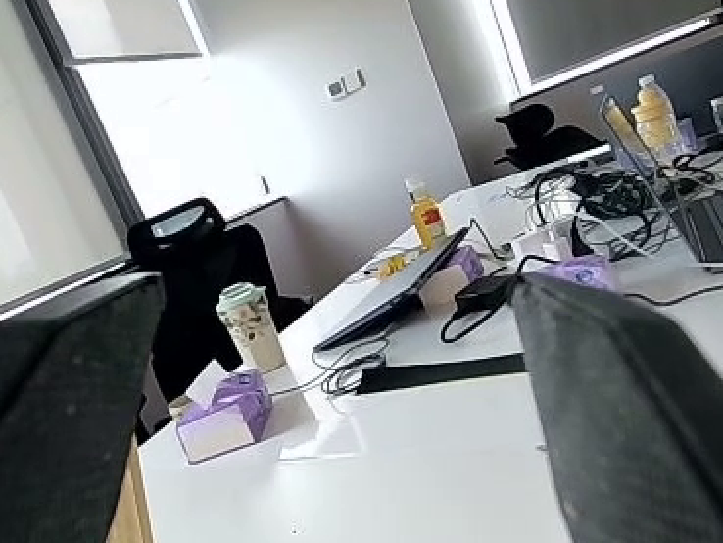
The purple box at x=222, y=418 is at a depth of 752 mm.
In this image, the depth of the spot at pixel x=508, y=428 is roughly 578 mm.
From the lens, the spot at pixel x=69, y=312 is about 77 mm away.
Of the spot at pixel x=463, y=353 and the spot at pixel x=263, y=536, the one nearer the lens is the spot at pixel x=263, y=536.
From where the picture was taken, the spot at pixel x=626, y=259 is about 877 mm away.
From where the picture was taken, the spot at pixel x=649, y=261 is about 836 mm away.
The camera's distance to the spot at pixel x=663, y=502 comes out to 63 mm.
